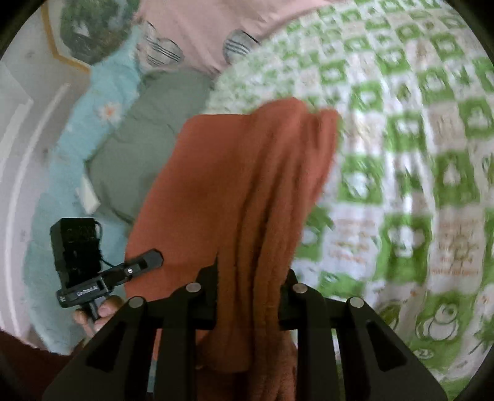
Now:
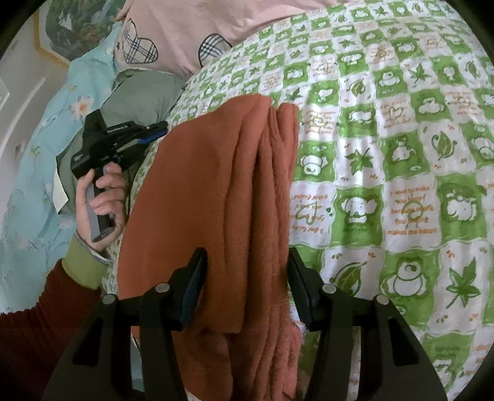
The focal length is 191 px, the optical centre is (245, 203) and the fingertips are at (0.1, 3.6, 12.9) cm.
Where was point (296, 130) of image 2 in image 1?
[334, 140]
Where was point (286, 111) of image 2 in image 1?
[324, 118]
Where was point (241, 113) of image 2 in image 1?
[277, 118]
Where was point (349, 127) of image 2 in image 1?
[397, 140]
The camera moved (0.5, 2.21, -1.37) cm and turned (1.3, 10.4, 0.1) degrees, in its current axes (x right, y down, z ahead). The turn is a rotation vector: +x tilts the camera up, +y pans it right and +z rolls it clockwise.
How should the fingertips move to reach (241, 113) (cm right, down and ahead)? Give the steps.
Same point in image 1: (277, 118)
Lens distortion: too large to triangulate
Estimated depth: about 14.9 cm
Right of the camera: about -0.3 cm
Down from the camera: about -7.7 cm
Offset = (right, down, depth) - fingertips = (-0.3, -7.7, 14.9) - (0.1, 3.6, 12.9) = (-0.4, -11.3, 2.0) cm
Between the fingers? no
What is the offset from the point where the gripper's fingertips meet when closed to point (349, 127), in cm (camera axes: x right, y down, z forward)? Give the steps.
Same point in image 1: (397, 140)
Lens distortion: significant, but it mostly cancels in the depth
Without the rotation = (397, 140) rotated by (-1.3, -10.4, -0.1) degrees = (346, 151)
Shift in y = 151 - 127 = 24 px
Pixels from centre = 151 - 203 = -52 px
Depth = (focal length * move down - pixels from centre * move ahead) / shift = (191 * 2.21 - (-52) * (-1.37)) / 24 = (422.11 - 71.24) / 24 = 350.87 / 24 = 14.6 cm
Right of the camera: about 9.6 cm
Down from the camera: about -7.0 cm
Offset = (right, down, depth) - fingertips = (9.6, -7.0, 14.6) - (0.1, 3.6, 12.9) = (9.5, -10.6, 1.7) cm
Between the fingers? no
